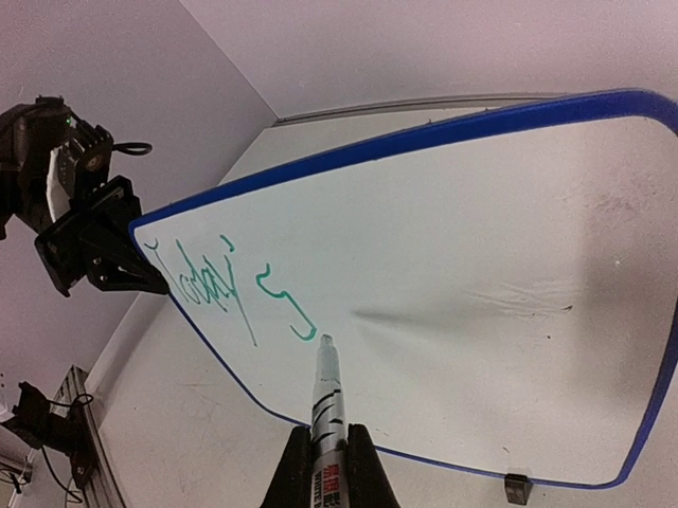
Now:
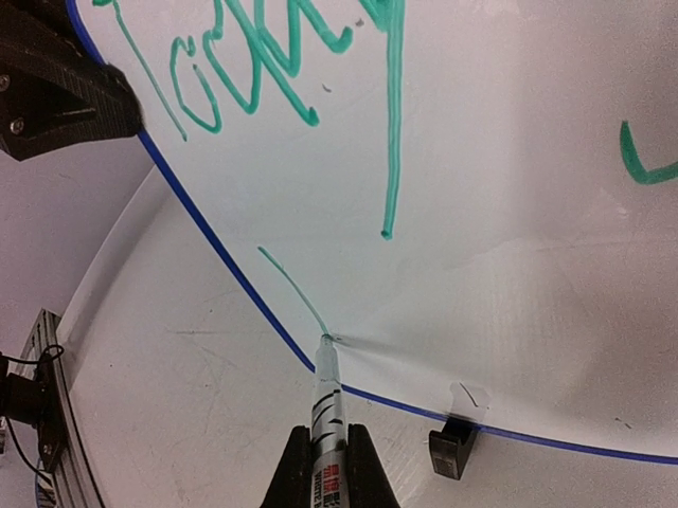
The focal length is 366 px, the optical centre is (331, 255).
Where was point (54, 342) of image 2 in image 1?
[83, 392]
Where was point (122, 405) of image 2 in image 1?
[143, 435]
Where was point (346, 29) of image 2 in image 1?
[227, 291]
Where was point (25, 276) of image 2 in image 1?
[59, 339]
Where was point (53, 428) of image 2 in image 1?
[86, 454]
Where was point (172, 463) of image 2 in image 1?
[178, 469]
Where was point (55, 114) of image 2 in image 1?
[122, 275]
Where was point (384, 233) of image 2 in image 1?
[255, 343]
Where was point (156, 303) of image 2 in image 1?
[168, 365]
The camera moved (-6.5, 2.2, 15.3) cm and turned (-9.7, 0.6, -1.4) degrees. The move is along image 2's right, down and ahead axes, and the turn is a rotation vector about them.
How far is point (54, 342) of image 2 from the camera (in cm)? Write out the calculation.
Match in image 1: (83, 392)
Lens distortion: too large to triangulate
Depth ≈ 46.0 cm
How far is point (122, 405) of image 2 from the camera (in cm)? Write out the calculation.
Match in image 1: (143, 435)
Lens distortion: too large to triangulate
Depth ≈ 30.2 cm
